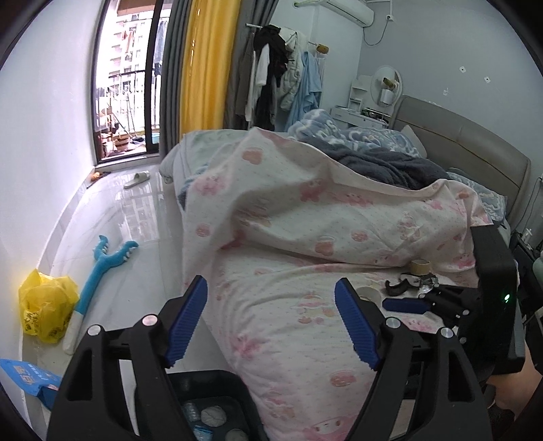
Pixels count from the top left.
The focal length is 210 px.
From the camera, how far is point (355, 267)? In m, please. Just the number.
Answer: 0.33
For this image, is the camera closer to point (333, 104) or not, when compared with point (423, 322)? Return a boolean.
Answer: false
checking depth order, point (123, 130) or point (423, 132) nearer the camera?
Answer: point (423, 132)
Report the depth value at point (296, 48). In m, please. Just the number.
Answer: 1.42
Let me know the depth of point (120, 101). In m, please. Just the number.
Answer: 1.91
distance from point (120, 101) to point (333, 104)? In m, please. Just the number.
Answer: 2.82
